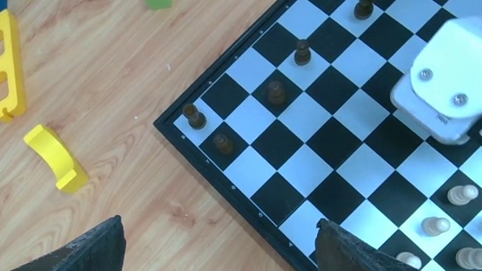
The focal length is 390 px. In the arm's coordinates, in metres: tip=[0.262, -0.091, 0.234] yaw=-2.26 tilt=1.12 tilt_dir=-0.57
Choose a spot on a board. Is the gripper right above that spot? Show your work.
Board: pixel (331, 158)
Going straight down, the gripper lands at: (274, 251)
Error right in the picture ≈ 0.055 m
Error up in the picture ≈ 0.081 m
Picture right, in the arm's axes = (cos(yaw), sin(yaw)) = (cos(-2.26), sin(-2.26)) = (-0.636, -0.772)
Picture up, in the arm's axes = (-sin(yaw), cos(yaw)) = (0.772, -0.636)
Move = error right × picture right + error up × picture up = 0.055 × (-0.636, -0.772) + 0.081 × (0.772, -0.636) = (0.028, -0.094) m
New position = tip + move = (0.262, -0.091) + (0.028, -0.094) = (0.290, -0.185) m
Distance to move = √(0.028² + (-0.094)²) = 0.098 m
Lined up (within 0.02 m)? 0.098 ≥ 0.02, so no
